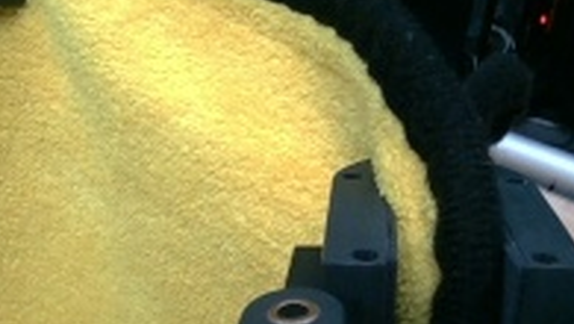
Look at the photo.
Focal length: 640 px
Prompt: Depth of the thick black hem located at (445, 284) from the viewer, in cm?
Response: Its depth is about 7.8 cm.

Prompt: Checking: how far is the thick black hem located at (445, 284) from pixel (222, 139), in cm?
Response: Looks like 7.3 cm.

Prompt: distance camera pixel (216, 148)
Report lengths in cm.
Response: It's 13.9 cm away.

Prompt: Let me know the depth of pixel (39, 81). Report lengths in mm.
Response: It's 167 mm away.

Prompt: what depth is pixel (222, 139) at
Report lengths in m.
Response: It's about 0.140 m away.

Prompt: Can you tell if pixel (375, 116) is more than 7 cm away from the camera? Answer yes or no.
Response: Yes

